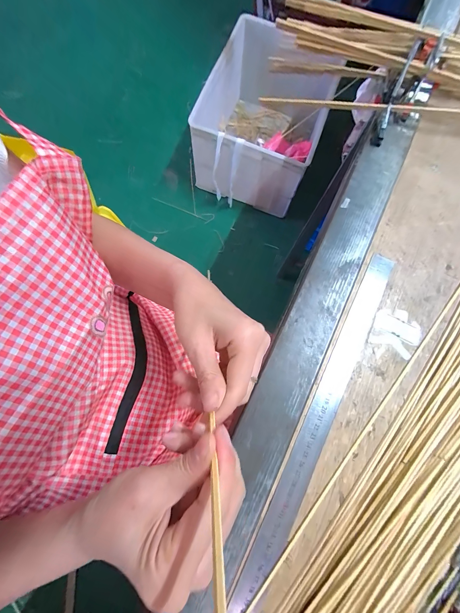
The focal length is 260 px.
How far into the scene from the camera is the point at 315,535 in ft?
0.740

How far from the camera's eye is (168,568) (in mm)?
111

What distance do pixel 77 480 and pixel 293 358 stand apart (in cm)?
27.2

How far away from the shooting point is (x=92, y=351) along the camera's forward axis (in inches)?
9.47

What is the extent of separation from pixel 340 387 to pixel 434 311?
0.150 m

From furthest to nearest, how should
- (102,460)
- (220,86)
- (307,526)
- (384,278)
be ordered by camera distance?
(220,86), (384,278), (102,460), (307,526)

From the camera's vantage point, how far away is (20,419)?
0.182 metres

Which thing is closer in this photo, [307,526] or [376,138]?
[307,526]

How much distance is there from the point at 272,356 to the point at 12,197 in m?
0.256

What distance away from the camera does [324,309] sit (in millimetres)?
299

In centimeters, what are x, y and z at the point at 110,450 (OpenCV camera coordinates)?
(-13.5, 16.6, 26.9)

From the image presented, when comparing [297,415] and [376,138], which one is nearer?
[297,415]

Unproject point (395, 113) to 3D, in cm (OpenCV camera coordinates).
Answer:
(22.4, -25.6, 38.4)

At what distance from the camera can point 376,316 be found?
0.305 m

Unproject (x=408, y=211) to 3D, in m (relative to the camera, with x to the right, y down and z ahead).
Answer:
(0.232, -0.118, 0.353)

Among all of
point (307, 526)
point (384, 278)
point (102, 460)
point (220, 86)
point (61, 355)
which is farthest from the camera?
point (220, 86)

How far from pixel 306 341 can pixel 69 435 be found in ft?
0.866

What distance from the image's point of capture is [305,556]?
21.7cm

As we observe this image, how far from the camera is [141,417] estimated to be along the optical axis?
298 mm

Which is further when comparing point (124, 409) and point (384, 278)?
point (384, 278)

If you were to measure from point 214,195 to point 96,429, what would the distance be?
3.376ft

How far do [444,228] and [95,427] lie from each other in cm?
49.6

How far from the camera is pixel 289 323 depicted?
292mm
